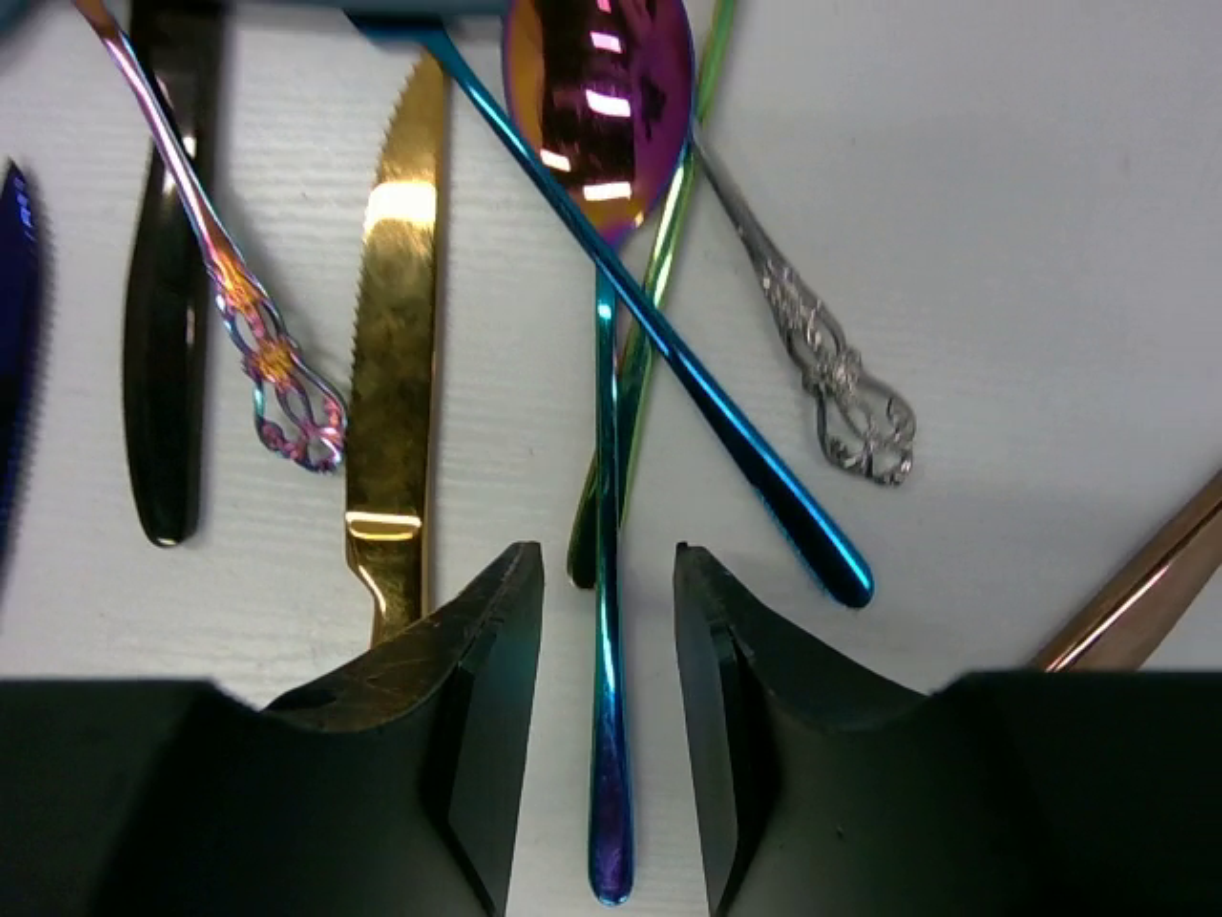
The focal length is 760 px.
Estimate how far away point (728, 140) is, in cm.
16.2
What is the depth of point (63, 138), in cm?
16.5
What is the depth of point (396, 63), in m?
0.161
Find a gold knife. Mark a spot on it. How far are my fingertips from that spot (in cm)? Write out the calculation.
Where the fingertips would meet: pixel (604, 561), depth ≈ 14.9 cm
Gold knife: pixel (396, 304), depth ≈ 16.5 cm
Forward = object depth - fingertip depth = 16.5 - 14.9 = 1.6 cm
Right of the fingertips ≈ -4.6 cm
Down from the fingertips ≈ -5.4 cm
Total distance = √(forward² + right² + down²) = √(1.6² + (-4.6)² + (-5.4)²) = 7.3 cm
